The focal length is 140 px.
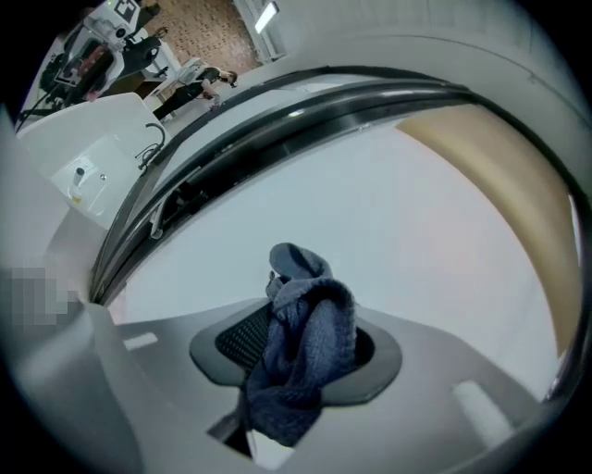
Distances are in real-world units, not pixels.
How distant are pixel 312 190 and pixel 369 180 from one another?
0.076m

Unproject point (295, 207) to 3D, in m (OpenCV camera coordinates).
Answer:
(0.000, -0.032, 0.175)

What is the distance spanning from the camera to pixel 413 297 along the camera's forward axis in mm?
92

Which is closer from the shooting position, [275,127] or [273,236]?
[273,236]

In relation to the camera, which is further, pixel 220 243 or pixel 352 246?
pixel 220 243

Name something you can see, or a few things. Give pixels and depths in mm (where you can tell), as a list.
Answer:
- door [389,214]: 132 mm
- bunched cloth [310,311]

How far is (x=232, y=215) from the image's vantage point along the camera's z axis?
0.679 feet

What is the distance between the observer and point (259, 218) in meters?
0.186

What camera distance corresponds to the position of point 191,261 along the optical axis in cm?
19.1

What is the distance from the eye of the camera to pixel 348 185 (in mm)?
166

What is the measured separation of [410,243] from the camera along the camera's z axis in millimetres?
112

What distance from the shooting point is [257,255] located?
159 mm

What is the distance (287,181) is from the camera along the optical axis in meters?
0.203

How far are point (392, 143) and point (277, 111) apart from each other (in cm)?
24.7

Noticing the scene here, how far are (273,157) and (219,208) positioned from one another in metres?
0.131

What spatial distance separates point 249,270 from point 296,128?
26.9cm

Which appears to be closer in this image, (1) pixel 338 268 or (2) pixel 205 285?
(1) pixel 338 268

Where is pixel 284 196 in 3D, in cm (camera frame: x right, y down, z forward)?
(-1.6, -5.0, 19.0)
